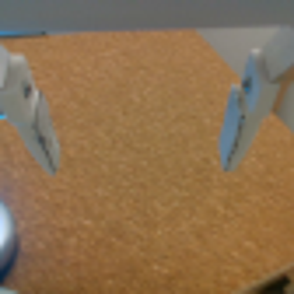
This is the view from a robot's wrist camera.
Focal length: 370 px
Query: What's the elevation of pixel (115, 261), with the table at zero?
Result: Its height is 0.0 centimeters.
